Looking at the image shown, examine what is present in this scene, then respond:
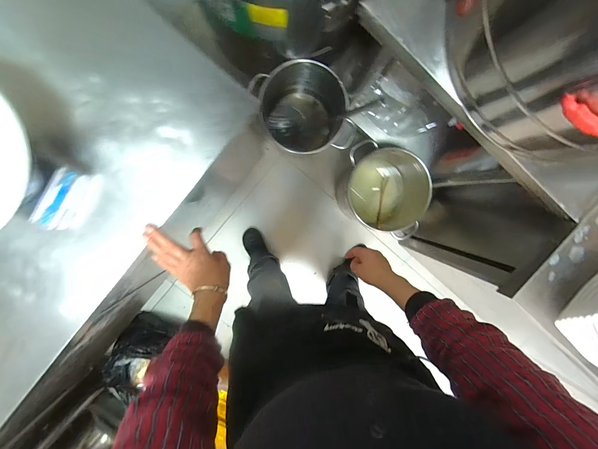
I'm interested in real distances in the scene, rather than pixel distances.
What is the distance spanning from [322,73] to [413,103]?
14.65 inches

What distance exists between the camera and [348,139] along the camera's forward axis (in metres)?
1.049

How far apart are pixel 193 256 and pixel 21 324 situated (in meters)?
0.345

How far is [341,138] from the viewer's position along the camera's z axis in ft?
3.468

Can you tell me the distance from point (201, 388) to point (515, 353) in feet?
1.223

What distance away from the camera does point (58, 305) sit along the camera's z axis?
19.88 inches

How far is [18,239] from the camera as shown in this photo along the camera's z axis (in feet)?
1.501

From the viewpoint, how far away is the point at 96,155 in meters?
0.454

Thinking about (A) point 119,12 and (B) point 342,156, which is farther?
(B) point 342,156

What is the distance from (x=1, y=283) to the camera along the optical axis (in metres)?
0.468

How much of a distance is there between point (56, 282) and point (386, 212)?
115.6 cm

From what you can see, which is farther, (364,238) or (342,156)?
(364,238)

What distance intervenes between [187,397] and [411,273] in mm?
1291

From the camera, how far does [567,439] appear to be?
8.44 inches

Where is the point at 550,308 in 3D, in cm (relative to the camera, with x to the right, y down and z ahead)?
(51.7, 17.3, 55.6)

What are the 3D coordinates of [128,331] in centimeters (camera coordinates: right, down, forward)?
(-75.4, 47.3, 119.7)

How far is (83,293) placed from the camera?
51.1cm

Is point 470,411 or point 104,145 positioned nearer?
point 470,411

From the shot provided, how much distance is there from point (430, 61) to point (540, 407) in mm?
527

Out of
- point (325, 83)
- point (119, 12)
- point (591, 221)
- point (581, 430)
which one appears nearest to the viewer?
point (581, 430)

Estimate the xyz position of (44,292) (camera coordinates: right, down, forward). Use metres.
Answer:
(-0.463, 0.124, 0.494)

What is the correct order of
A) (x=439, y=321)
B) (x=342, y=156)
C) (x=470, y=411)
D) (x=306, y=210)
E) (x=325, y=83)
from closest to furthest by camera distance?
(x=470, y=411)
(x=439, y=321)
(x=325, y=83)
(x=342, y=156)
(x=306, y=210)

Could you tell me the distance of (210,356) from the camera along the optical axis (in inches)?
14.79
